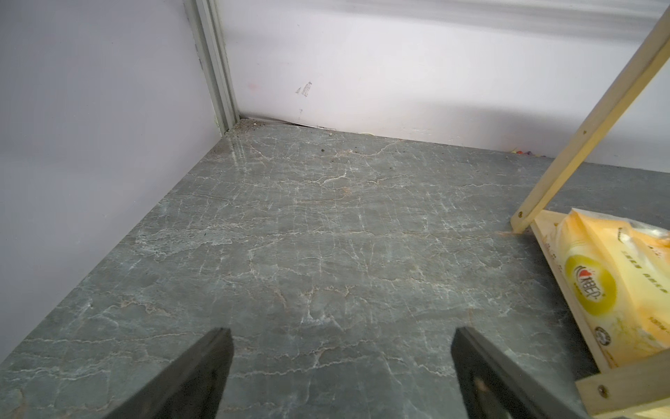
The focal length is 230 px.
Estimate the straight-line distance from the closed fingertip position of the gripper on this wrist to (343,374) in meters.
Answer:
0.100

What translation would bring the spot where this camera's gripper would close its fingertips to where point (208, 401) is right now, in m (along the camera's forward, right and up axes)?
(-0.008, -0.048, -0.017)

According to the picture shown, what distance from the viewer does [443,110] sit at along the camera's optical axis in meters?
0.407

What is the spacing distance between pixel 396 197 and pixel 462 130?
219mm

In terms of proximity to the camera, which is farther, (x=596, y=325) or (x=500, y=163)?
(x=500, y=163)

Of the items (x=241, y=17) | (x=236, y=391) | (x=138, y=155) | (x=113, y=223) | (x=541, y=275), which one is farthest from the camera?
(x=241, y=17)

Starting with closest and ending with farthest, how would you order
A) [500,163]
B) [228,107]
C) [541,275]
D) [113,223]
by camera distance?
[541,275] → [113,223] → [500,163] → [228,107]

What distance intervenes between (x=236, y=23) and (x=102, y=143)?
9.62 inches

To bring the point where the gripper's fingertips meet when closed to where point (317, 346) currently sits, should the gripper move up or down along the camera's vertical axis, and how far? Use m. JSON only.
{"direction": "down", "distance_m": 0.052}

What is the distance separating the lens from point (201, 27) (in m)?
0.362

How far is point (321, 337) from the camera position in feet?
0.618

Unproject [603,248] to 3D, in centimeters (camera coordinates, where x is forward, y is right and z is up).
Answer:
(18.6, 21.2, -3.1)

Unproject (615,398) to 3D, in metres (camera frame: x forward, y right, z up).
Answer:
(0.150, 0.178, -0.115)

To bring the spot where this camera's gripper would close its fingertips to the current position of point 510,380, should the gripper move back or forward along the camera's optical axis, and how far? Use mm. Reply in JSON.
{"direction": "back", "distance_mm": 31}

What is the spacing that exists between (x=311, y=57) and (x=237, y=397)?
1.347 feet

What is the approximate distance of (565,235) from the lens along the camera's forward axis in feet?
0.690

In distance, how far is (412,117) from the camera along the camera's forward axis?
41.9 cm

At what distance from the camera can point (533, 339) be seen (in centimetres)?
19.5

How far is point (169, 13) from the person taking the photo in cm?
32.4

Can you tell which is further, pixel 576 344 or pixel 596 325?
pixel 576 344

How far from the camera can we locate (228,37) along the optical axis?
37.0 cm

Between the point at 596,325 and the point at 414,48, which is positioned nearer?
the point at 596,325

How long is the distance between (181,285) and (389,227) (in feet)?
0.709

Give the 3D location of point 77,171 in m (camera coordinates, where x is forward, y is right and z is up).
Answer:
(0.241, -0.267, 0.033)

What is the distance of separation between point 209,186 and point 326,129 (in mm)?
227

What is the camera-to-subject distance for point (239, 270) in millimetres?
227

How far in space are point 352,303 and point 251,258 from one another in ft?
0.354
